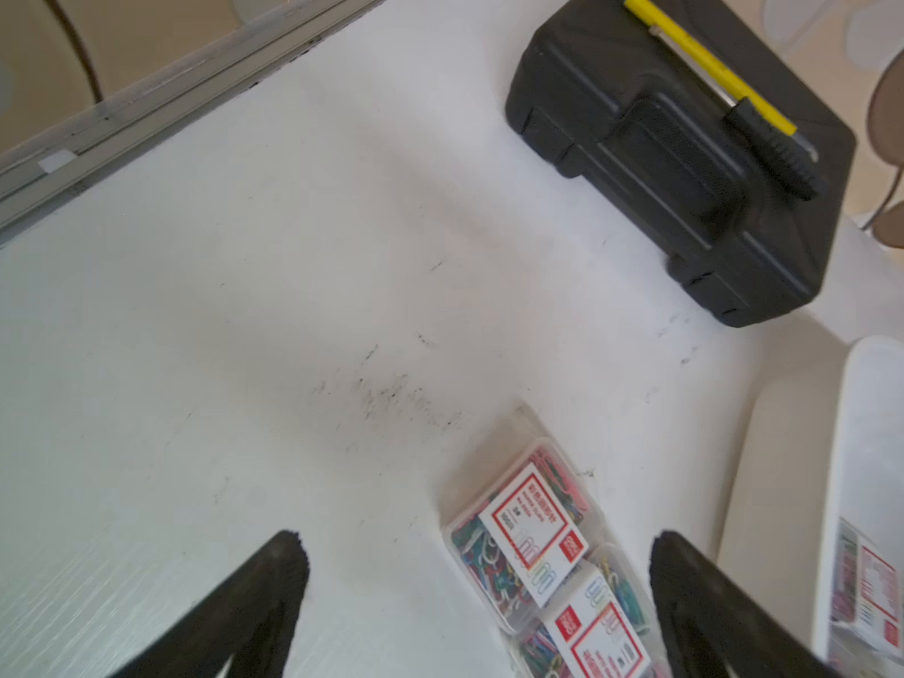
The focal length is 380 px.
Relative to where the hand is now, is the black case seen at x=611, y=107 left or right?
Right
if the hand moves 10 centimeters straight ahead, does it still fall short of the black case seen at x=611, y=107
Yes
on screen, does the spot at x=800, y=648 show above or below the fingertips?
Below
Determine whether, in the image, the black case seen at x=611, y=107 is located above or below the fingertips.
Above
